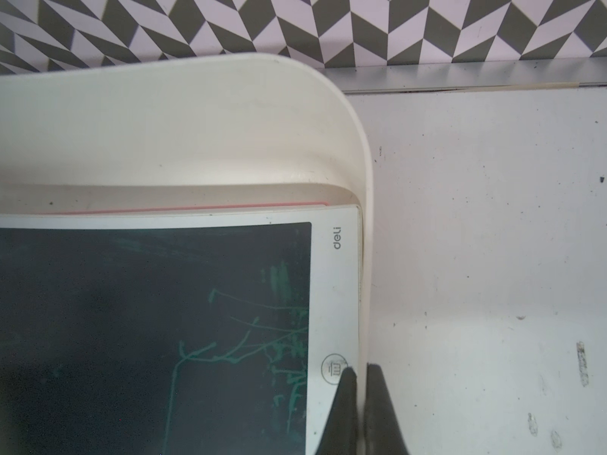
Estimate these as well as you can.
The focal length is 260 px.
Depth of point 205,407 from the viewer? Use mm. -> 137 mm
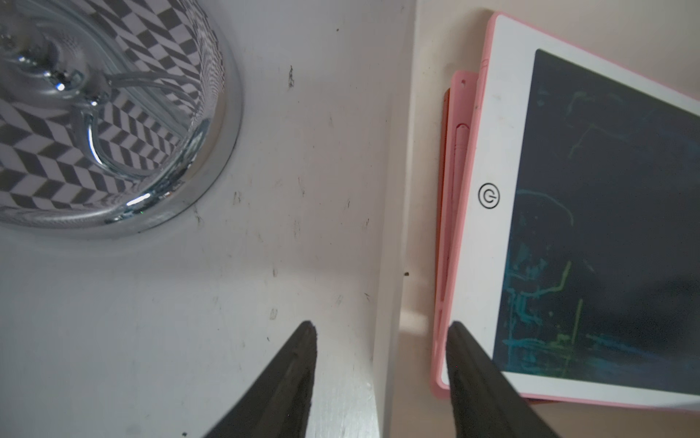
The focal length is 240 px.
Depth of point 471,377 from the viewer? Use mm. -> 72 mm
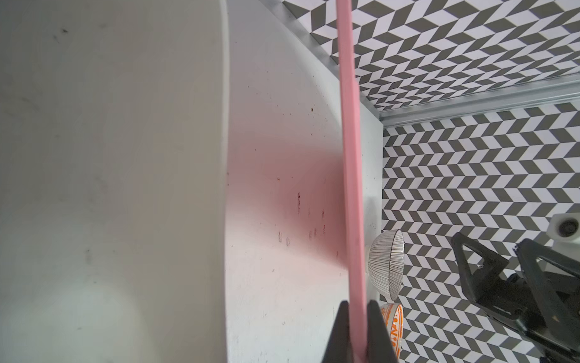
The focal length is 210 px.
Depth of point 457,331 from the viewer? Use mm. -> 539 mm
